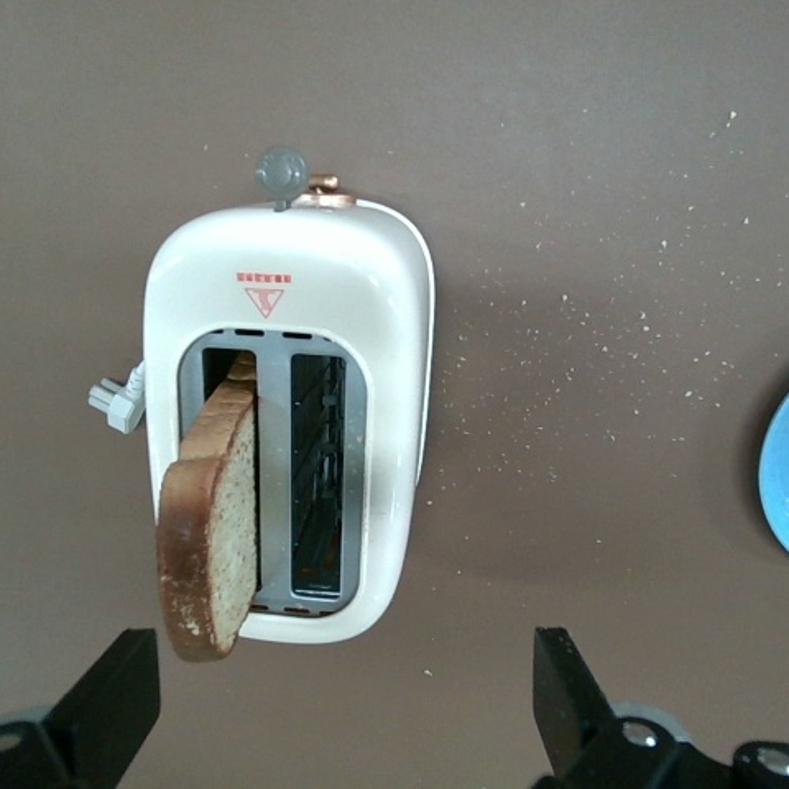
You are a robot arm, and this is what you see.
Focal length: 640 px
Input: Can you tell me the distance from the gripper's fingers to the slice?
Output: 93 millimetres
